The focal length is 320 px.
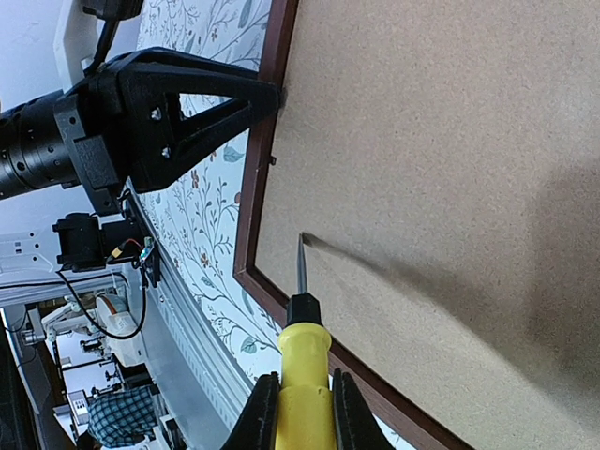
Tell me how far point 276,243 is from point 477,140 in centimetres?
12.8

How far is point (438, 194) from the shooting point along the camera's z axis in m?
0.11

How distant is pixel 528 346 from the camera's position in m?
0.09

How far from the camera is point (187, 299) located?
0.35 m

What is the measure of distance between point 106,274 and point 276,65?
30.24 inches

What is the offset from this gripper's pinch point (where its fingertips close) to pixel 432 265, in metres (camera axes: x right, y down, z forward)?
(0.049, -0.036, 0.021)

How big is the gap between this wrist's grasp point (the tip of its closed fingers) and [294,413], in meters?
0.02

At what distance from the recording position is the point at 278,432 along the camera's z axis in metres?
0.07

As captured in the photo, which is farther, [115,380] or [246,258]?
[115,380]

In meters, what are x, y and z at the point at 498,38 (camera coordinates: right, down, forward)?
(0.065, -0.061, 0.079)

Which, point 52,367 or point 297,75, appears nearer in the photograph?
point 297,75

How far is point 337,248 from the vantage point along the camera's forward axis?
151 mm

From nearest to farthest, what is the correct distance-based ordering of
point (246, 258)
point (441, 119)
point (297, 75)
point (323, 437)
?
1. point (323, 437)
2. point (441, 119)
3. point (297, 75)
4. point (246, 258)

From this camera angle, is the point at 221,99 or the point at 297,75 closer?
the point at 297,75

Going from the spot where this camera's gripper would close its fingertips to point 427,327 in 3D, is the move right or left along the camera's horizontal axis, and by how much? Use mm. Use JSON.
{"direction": "right", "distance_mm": 50}

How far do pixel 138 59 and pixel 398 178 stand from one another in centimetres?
15.0

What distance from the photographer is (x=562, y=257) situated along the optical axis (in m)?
0.08

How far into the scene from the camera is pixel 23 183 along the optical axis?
0.462 feet

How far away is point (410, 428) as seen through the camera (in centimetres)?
12.3

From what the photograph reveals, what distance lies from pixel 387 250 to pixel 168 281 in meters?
0.36

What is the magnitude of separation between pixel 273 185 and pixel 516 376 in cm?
15.5

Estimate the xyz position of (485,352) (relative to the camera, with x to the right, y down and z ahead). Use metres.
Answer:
(0.068, 0.048, 0.099)

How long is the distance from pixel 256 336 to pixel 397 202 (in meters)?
0.17

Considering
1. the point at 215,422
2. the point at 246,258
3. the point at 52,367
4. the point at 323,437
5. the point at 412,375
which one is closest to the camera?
the point at 323,437

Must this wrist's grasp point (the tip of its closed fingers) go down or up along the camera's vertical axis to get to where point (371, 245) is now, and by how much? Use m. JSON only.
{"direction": "up", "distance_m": 0.043}

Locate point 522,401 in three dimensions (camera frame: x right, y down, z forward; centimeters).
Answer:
(8.3, 6.6, 8.6)

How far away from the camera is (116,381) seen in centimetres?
318.3
